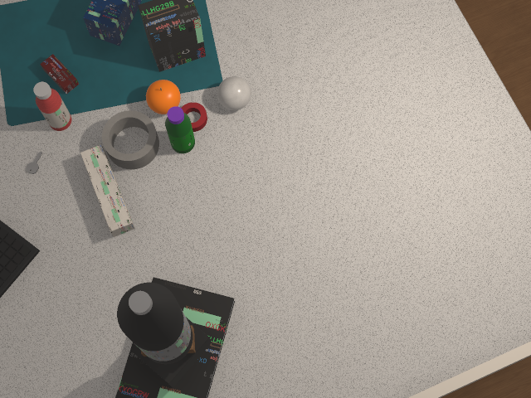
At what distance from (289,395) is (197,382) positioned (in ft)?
0.55

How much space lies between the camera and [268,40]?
175.7cm

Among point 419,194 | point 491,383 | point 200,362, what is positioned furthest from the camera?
point 491,383

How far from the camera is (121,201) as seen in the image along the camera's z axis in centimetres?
161.1

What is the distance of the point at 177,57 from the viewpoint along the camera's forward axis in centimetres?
170.7

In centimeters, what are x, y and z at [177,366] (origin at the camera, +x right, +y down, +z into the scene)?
(-15.0, 28.7, 146.5)

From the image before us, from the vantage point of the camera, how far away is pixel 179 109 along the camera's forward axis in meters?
1.56

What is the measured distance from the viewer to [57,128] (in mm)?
1683

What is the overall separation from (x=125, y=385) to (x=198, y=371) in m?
0.13

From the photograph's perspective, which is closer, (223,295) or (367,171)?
(223,295)

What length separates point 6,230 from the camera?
161.7 cm

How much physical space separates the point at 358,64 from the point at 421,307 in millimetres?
510

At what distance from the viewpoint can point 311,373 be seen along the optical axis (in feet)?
5.08

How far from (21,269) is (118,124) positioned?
0.33 metres

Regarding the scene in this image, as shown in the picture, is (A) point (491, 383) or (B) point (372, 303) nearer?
(B) point (372, 303)

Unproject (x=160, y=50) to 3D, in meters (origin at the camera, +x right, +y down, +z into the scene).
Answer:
(-0.203, -0.289, 1.656)

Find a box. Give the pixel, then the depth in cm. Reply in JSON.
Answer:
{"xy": [107, 191], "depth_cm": 161.7}

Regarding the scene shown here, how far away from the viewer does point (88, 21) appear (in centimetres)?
169.8
